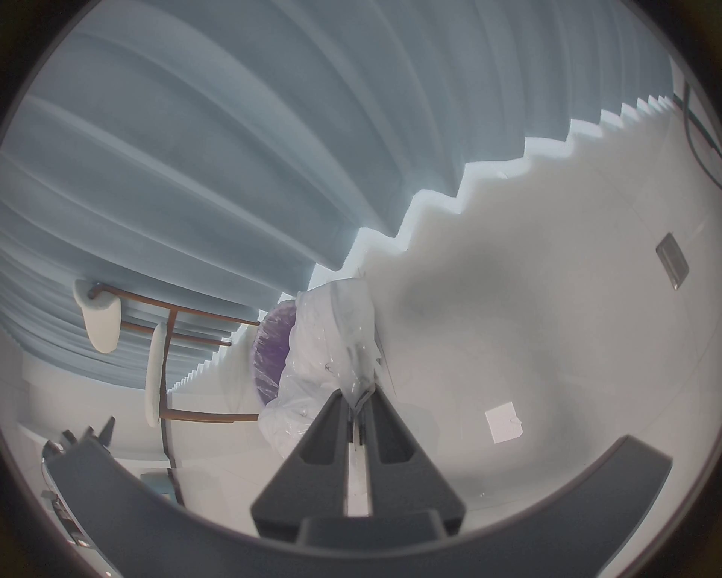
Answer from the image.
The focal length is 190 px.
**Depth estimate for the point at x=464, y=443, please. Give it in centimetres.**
31.5 centimetres

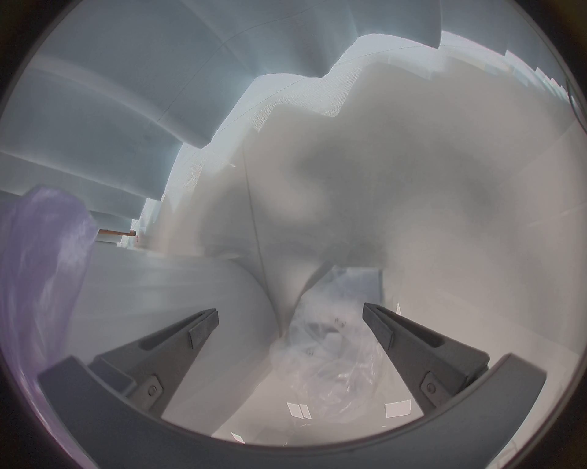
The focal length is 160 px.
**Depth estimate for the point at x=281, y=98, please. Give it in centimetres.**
21.9 centimetres

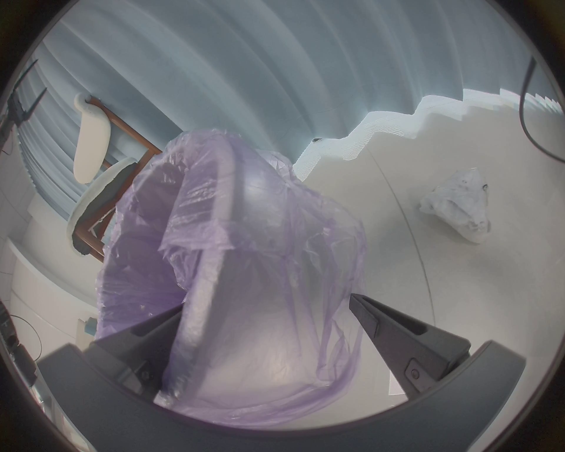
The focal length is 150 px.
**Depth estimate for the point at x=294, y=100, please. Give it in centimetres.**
36.2 centimetres

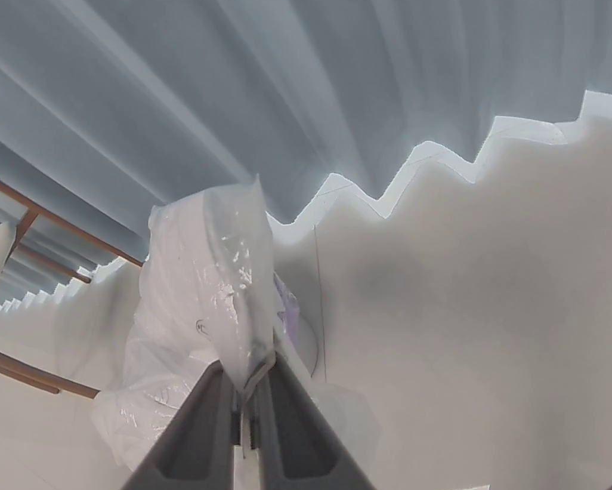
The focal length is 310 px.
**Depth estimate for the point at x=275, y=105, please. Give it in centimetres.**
51.7 centimetres

